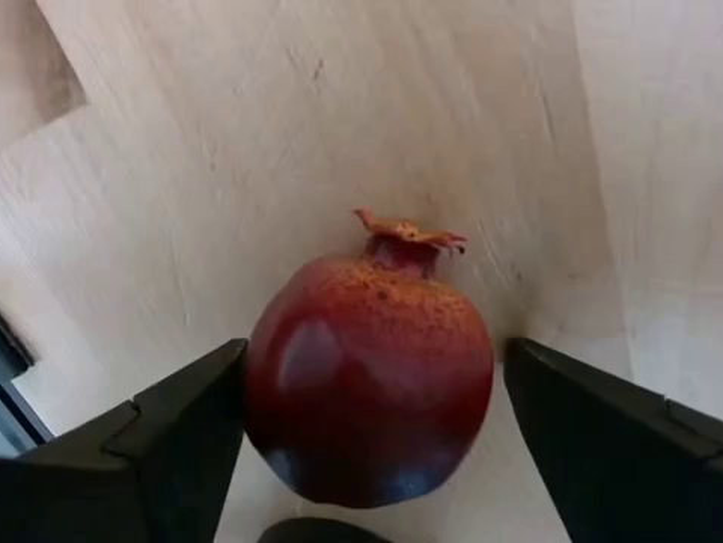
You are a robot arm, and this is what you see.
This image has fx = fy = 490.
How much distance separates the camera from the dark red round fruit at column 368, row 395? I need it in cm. It's about 8.1 cm away.
